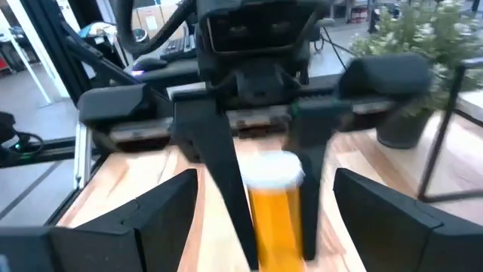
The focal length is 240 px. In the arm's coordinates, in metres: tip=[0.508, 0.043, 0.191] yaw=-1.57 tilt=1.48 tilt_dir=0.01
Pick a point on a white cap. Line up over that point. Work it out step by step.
White cap: at (272, 169)
Spot straight below the gripper: (268, 178)
Offset right in the image ≈ 0.002 m
Offset up in the image ≈ 0.000 m
Image right, in the arm's axes = (cos(yaw), sin(yaw)) = (cos(-1.57), sin(-1.57)) = (0.001, -1.000)
Image up, in the arm's axes = (-sin(yaw), cos(yaw)) = (1.000, 0.001)
Move = offset right × image right + offset up × image up = 0.002 × (0.001, -1.000) + 0.000 × (1.000, 0.001) = (0.000, -0.002) m
Goal = tip + move = (0.508, 0.043) + (0.000, -0.002) = (0.508, 0.041) m
Distance to move = √(0.000² + (-0.002)²) = 0.002 m
Lined up before the move (within 0.02 m)? 0.002 < 0.02, so yes
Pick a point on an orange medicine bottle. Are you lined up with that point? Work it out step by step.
Orange medicine bottle: at (275, 215)
Spot straight below the gripper: (268, 178)
Offset right in the image ≈ 0.001 m
Offset up in the image ≈ -0.010 m
Image right, in the arm's axes = (cos(yaw), sin(yaw)) = (cos(-1.57), sin(-1.57)) = (0.001, -1.000)
Image up, in the arm's axes = (-sin(yaw), cos(yaw)) = (1.000, 0.001)
Move = offset right × image right + offset up × image up = 0.001 × (0.001, -1.000) + (-0.010) × (1.000, 0.001) = (-0.010, -0.001) m
Goal = tip + move = (0.508, 0.043) + (-0.010, -0.001) = (0.498, 0.042) m
Distance to move = √((-0.010)² + (-0.001)²) = 0.010 m
Lined up (within 0.02 m)? 0.010 < 0.02, so yes
